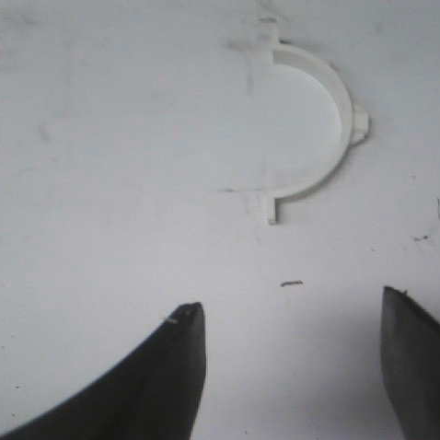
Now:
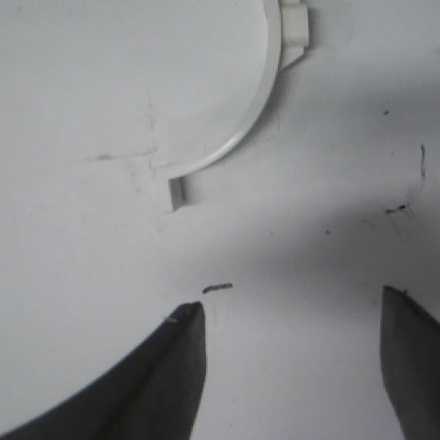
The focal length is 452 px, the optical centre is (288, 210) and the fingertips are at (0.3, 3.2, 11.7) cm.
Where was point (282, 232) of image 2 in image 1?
[340, 248]
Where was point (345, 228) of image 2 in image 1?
[385, 248]
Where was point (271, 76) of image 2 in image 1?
[343, 147]
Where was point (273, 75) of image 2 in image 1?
[345, 146]
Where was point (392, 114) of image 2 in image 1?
[418, 178]
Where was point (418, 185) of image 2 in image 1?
[436, 223]
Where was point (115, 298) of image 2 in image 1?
[219, 285]
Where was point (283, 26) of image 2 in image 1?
[354, 121]
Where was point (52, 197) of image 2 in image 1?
[188, 213]
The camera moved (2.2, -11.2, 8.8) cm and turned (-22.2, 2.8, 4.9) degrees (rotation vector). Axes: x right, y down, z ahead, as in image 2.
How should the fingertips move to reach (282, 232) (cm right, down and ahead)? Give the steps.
In image 1: (340, 248)
Lens distortion: small
Without the rotation = (340, 248) rotated by (22.2, -2.8, -4.9) degrees = (315, 65)
Shift in y = 65 - 232 = -167 px
Pixels from centre = 65 - 210 = -145 px
Depth = (focal length * move down - pixels from centre * move ahead) / shift = (452 * (-11.2) - (-145) * 8.8) / (-167) = (-5062.4 - (-1276)) / (-167) = -3786.4 / (-167) = 22.7 cm
Right of the camera = (x - centre x) * depth / focal length = (282 - 288) * 22.7 / 452 = -0.3 cm
Down from the camera = (y - centre y) * depth / focal length = (232 - 210) * 22.7 / 452 = 1.1 cm
Offset = (right, down, depth) - fingertips = (-0.3, 1.1, 22.7) - (0.3, 3.2, 11.7) = (-0.6, -2.1, 11.0) cm
Would closing now pinch that exact spot? no
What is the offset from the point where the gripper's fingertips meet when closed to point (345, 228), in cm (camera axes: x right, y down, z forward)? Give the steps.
In image 1: (385, 248)
Lens distortion: small
Without the rotation = (385, 248) rotated by (22.2, -2.8, -4.9) degrees = (361, 61)
Shift in y = 61 - 228 = -167 px
Pixels from centre = 61 - 210 = -149 px
Depth = (focal length * move down - pixels from centre * move ahead) / shift = (452 * (-11.2) - (-149) * 8.8) / (-167) = (-5062.4 - (-1311.2)) / (-167) = -3751.2 / (-167) = 22.5 cm
Right of the camera = (x - centre x) * depth / focal length = (345 - 288) * 22.5 / 452 = 2.8 cm
Down from the camera = (y - centre y) * depth / focal length = (228 - 210) * 22.5 / 452 = 0.9 cm
Offset = (right, down, depth) - fingertips = (2.8, 0.9, 22.5) - (0.3, 3.2, 11.7) = (2.5, -2.3, 10.8) cm
Would closing now pinch that exact spot? no
